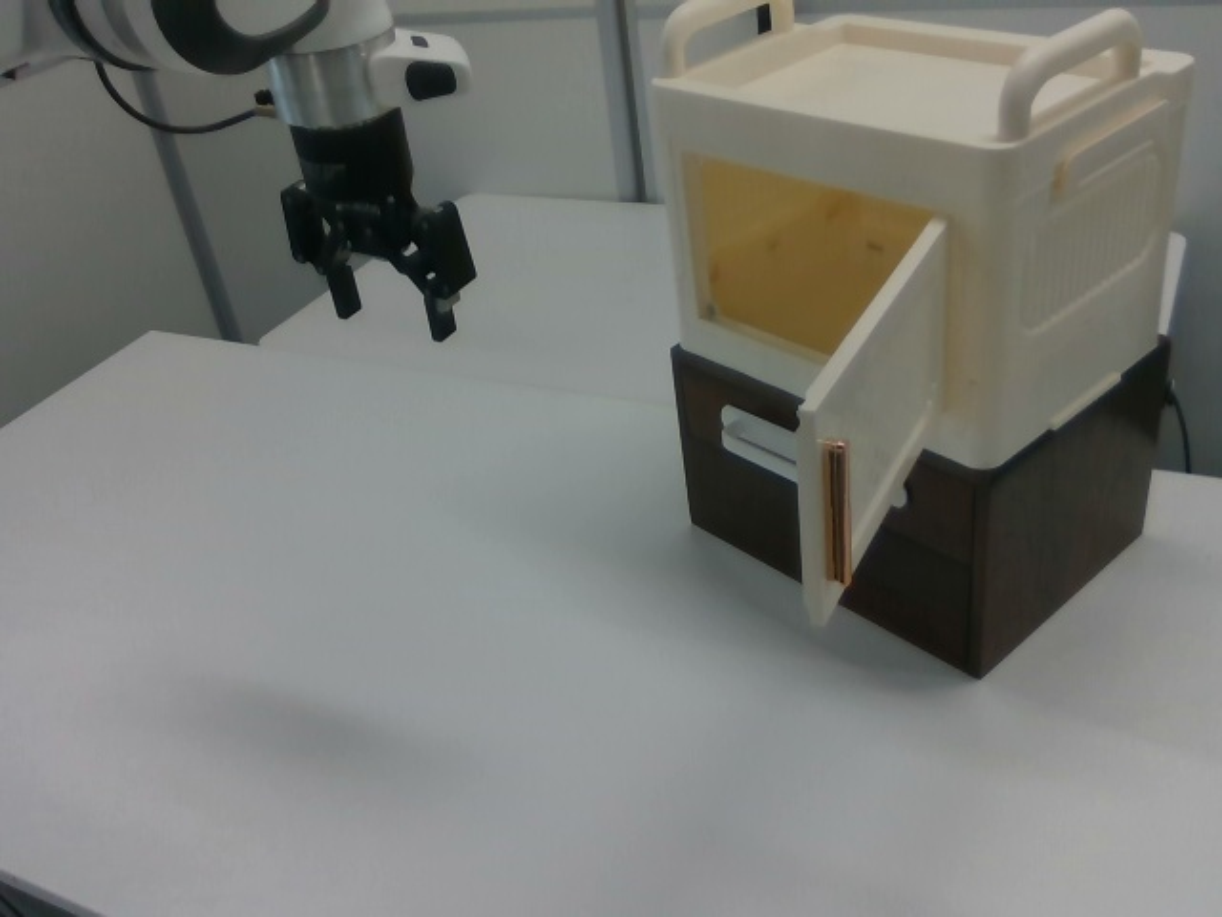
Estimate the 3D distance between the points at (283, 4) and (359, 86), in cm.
8.8
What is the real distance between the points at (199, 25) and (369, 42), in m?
0.126
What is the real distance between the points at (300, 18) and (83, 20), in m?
0.122
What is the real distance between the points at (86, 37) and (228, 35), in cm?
10.1
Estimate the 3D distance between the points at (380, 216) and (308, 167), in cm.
5.8
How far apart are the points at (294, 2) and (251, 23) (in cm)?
3.2
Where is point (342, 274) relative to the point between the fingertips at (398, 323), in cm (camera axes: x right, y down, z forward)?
-4.2, -3.8, -0.1
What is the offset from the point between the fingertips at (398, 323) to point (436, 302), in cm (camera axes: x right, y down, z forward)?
3.6, -1.0, -4.6
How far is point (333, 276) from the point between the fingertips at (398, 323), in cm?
6.0
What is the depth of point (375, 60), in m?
0.732
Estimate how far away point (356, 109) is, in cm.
74.1
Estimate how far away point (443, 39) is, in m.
0.783
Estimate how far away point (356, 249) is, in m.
0.839
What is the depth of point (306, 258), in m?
0.872
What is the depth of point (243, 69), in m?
0.665
